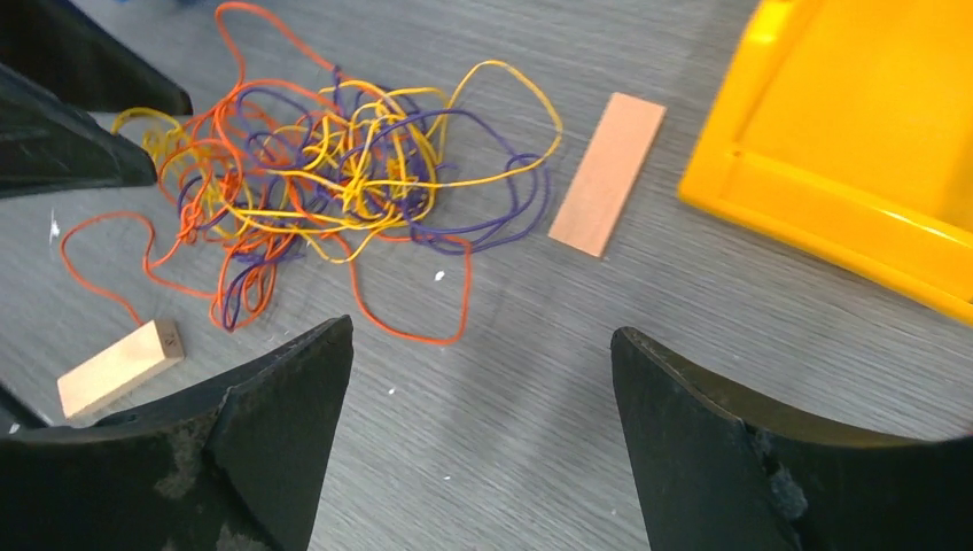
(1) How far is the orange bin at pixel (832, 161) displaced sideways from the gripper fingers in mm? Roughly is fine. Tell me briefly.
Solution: It comes to 150 mm right.
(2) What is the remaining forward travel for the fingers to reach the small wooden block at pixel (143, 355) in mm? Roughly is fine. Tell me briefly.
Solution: Roughly 58 mm ahead of the tips.
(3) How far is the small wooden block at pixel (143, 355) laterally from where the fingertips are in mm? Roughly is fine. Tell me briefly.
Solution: Best guess: 190 mm left.
